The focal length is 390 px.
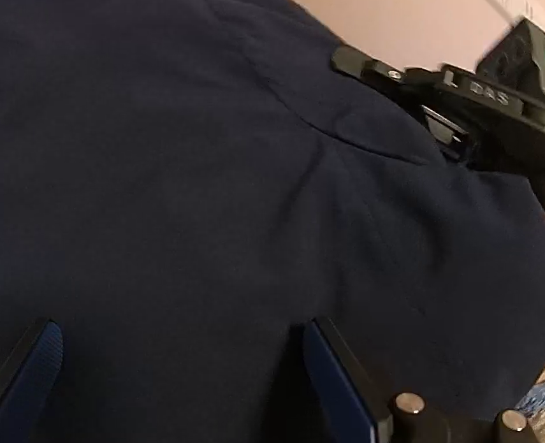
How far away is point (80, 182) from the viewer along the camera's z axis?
142mm

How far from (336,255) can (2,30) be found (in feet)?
0.706

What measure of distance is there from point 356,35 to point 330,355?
119.0 centimetres

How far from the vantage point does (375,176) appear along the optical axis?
0.184 m

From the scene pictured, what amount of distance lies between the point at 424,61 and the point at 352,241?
105.0 cm

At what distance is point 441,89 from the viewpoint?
7.34 inches

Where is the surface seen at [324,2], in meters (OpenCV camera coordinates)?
(0.198, -0.688, 1.117)

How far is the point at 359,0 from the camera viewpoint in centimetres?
105.4

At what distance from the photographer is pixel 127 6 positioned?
195mm

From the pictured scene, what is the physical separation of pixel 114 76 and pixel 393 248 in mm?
153

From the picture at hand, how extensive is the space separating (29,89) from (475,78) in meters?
0.226

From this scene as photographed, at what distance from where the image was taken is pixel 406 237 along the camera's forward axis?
173 millimetres

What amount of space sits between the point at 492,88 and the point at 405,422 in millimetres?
171

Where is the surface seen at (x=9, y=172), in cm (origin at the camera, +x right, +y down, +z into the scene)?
(-11.1, -2.2, 14.0)

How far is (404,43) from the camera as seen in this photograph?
3.368 feet

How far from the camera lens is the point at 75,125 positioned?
154mm

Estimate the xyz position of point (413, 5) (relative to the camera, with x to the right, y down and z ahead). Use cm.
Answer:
(43.9, -61.0, 96.8)

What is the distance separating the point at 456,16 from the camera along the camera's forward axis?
90.8cm
